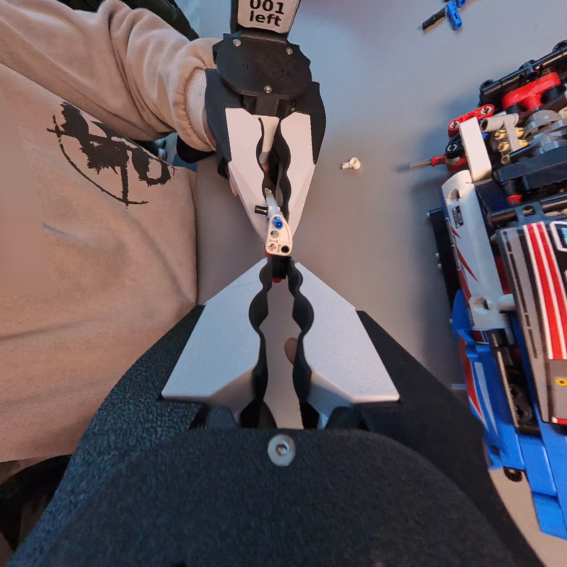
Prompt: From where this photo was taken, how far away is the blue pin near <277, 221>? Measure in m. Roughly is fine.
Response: 0.14 m.

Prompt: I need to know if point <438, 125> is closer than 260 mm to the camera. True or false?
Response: True.

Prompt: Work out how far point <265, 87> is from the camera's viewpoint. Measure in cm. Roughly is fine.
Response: 18 cm.

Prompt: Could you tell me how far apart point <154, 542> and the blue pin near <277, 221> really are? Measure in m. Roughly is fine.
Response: 0.13 m.

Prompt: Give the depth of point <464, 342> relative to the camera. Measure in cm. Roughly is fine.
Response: 13 cm.

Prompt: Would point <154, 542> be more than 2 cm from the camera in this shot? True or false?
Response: True.

